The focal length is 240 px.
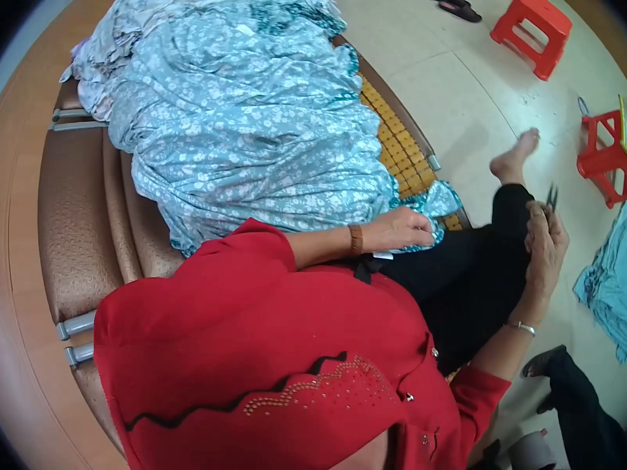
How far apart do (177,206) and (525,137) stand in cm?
77.2

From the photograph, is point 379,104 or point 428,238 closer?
point 428,238

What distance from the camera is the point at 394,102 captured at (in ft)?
1.53

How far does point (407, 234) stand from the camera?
0.31 m

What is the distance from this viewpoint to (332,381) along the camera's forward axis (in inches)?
4.60

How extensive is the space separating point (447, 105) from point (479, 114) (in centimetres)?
13.6

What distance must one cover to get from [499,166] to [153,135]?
72.2cm

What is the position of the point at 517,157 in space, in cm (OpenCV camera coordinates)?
(50.4, -19.8, 41.4)

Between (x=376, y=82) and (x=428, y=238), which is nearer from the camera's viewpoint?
(x=428, y=238)

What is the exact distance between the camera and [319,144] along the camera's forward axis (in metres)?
0.33

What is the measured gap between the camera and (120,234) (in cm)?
39.1

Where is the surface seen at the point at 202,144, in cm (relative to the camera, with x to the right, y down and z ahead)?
(-15.3, -12.5, 28.9)

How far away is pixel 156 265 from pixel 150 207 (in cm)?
15.0

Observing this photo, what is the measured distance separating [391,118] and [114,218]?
0.64 metres

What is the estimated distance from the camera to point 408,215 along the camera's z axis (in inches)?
12.37

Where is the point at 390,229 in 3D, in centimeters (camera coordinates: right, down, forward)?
(10.0, -0.8, 30.6)

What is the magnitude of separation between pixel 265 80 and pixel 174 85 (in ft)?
0.43

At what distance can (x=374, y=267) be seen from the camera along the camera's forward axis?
13.56 inches

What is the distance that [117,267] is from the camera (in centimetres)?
36.5

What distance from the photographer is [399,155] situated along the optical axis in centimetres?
46.4
